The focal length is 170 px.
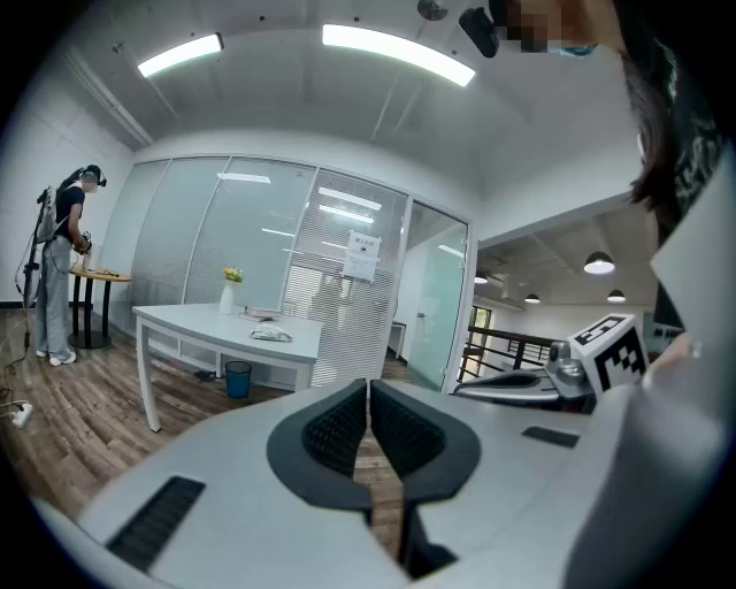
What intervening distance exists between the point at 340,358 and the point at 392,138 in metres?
2.89

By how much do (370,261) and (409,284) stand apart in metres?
1.18

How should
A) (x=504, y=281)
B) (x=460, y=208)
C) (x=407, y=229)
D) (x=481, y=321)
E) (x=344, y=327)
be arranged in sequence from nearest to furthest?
(x=344, y=327) → (x=407, y=229) → (x=460, y=208) → (x=504, y=281) → (x=481, y=321)

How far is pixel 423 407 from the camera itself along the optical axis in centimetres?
7.0

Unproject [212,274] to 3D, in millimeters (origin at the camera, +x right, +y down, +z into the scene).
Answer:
(-1587, -213, 1418)

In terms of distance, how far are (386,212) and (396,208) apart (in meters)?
0.13

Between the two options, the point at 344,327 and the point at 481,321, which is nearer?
the point at 344,327

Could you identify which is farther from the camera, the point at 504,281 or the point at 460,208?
the point at 504,281

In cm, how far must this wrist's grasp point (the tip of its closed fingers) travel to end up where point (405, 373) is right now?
296.1

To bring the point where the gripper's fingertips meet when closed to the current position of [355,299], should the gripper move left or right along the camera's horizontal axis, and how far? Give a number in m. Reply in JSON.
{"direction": "left", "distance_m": 0.130}

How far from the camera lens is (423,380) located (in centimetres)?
235.3

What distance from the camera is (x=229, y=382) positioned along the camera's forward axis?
1.18 metres

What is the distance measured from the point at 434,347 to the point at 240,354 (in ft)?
7.60

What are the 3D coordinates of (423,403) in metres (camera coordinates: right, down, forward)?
(0.027, 0.052, 0.074)

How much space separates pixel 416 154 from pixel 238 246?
2513 mm

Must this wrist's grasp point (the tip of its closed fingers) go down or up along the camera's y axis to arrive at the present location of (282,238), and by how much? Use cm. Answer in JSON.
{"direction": "up", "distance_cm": 62.0}

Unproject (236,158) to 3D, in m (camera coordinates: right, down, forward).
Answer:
(-1.589, -1.660, 1.469)

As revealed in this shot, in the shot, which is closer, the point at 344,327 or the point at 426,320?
the point at 344,327

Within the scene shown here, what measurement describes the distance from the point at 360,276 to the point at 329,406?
1.71m

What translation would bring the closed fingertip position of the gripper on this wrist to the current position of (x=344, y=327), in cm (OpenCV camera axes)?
(-24.5, 27.2, 161.6)

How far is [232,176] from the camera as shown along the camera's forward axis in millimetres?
1469

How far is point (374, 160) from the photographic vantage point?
72.56 inches

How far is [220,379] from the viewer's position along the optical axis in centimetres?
135.2

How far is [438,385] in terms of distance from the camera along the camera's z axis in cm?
206.7

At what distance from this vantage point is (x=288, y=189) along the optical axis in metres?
1.61

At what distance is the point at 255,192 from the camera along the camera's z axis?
5.041 feet

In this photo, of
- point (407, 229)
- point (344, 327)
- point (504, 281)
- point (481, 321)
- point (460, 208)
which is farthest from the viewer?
point (481, 321)
